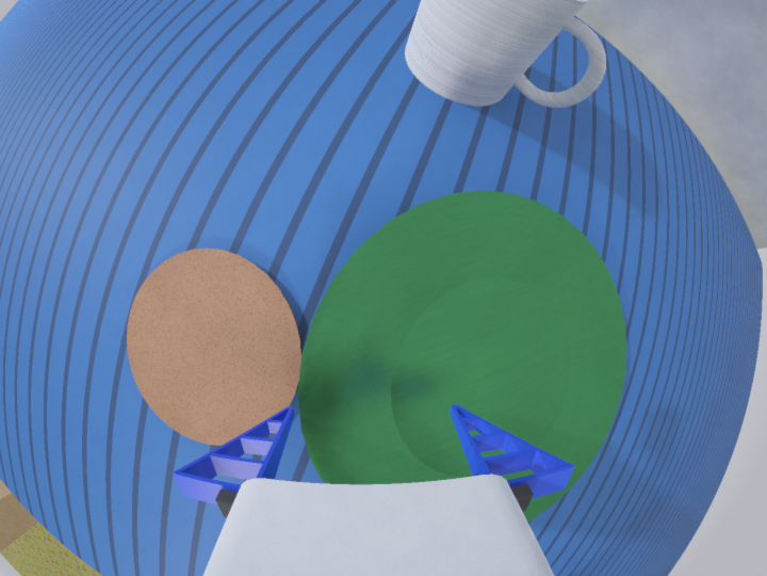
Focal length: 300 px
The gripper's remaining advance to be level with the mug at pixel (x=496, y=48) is 1.7 cm.
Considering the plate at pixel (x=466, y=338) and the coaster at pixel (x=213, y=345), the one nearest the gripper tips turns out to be the plate.
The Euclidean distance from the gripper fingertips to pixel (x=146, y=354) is 12.4 cm.
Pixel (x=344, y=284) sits 5.9 cm from the gripper's fingertips.
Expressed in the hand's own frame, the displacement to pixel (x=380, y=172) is 0.6 cm to the right, 11.1 cm up and 4.9 cm forward.
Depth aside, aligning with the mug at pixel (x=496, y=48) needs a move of 6.4 cm to the right and 17.7 cm up.
